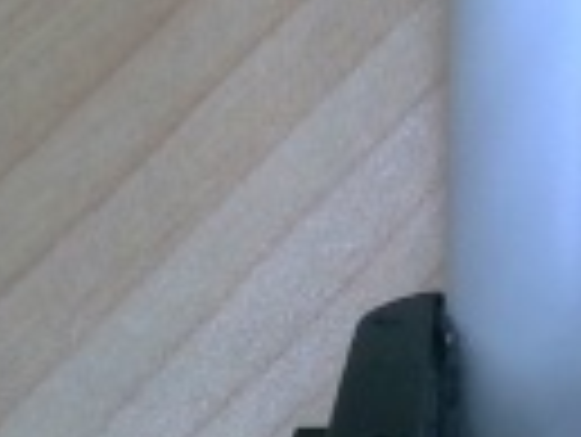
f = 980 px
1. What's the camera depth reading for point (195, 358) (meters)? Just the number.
0.120
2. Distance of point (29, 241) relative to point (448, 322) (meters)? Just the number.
0.057
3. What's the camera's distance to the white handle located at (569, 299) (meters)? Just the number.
0.086
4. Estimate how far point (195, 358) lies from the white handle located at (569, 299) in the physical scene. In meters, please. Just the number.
0.051
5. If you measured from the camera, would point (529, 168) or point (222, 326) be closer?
point (529, 168)
